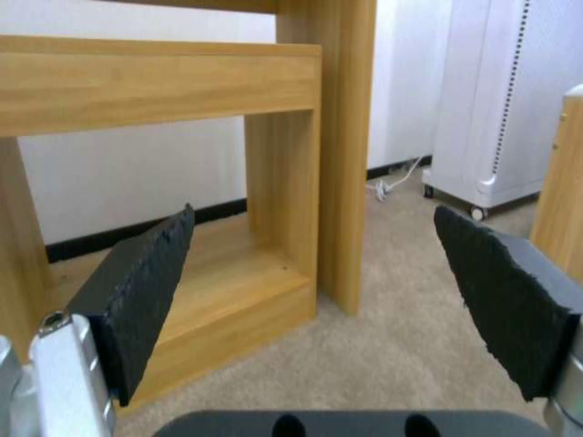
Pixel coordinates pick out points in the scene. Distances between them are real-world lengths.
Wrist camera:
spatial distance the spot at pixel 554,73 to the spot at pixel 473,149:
34.0cm
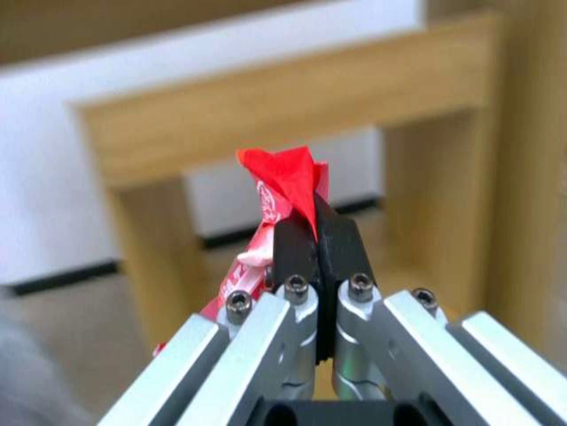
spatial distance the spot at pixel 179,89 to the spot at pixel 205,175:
64.7cm
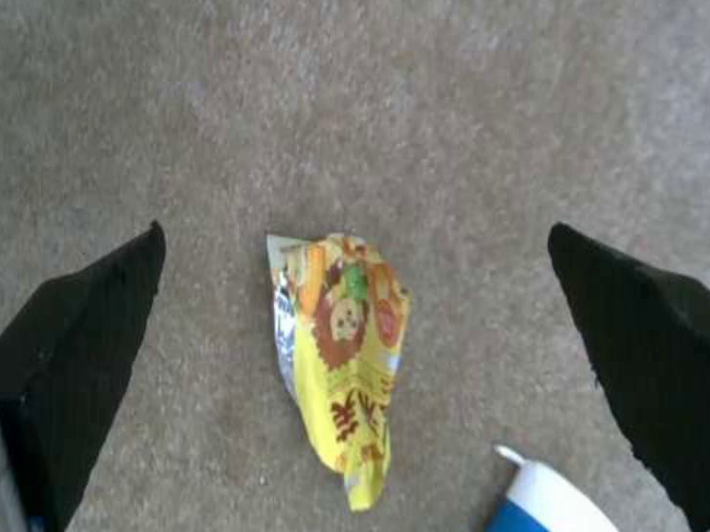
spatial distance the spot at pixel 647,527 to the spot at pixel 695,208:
15.8cm
